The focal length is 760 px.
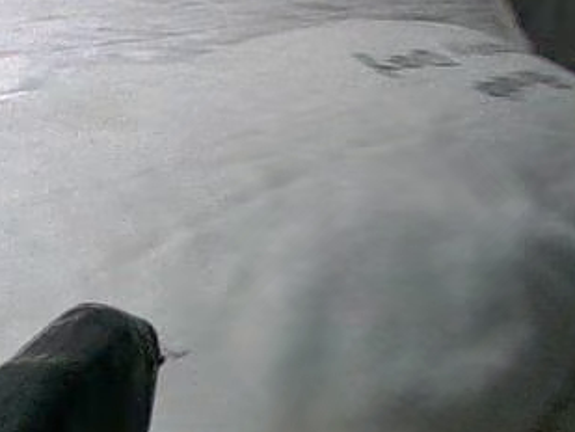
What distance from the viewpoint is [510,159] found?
35.9cm

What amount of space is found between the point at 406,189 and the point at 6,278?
15.5 cm

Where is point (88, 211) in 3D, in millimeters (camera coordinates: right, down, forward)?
(-68, -1, 267)

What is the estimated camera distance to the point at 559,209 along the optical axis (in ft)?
1.17

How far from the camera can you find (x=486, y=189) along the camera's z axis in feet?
1.10

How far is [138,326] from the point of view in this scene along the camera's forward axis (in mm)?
96

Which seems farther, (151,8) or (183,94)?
(151,8)

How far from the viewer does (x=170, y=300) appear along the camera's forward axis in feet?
0.78

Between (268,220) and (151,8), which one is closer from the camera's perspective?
(268,220)

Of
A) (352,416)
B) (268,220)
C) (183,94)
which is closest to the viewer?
(352,416)

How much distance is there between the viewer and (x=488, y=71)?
42.3cm

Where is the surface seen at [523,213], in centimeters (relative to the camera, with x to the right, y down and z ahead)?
(10.6, -0.1, 33.7)

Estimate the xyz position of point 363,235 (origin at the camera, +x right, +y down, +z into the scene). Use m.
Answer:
(0.028, 0.007, 0.283)

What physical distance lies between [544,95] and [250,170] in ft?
0.68

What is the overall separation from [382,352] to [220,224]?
2.83 inches

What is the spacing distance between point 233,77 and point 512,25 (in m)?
0.79

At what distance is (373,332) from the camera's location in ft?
0.83

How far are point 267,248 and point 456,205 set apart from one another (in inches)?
3.76

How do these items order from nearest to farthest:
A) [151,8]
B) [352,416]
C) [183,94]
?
1. [352,416]
2. [183,94]
3. [151,8]

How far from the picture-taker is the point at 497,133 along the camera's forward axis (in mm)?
370

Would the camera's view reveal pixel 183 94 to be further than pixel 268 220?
Yes

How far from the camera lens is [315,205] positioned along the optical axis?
0.29 m

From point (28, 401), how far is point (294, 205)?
0.22 m
